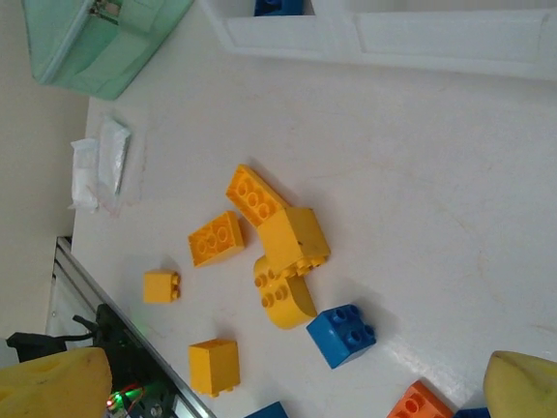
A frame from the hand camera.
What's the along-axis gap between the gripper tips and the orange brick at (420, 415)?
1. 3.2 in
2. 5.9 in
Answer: 1.
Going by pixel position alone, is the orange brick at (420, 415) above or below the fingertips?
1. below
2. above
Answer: 1.
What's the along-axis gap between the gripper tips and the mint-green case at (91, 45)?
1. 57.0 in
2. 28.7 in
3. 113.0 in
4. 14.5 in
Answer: 4.
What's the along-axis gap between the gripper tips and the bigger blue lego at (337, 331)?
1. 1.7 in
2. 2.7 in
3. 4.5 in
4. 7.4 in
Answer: 3.
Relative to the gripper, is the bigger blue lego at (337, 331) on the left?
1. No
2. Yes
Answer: 1.
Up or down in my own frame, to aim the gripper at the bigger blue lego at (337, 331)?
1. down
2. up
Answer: 1.
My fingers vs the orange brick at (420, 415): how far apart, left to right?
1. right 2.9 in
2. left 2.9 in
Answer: 1.
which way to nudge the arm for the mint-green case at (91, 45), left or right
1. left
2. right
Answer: 1.
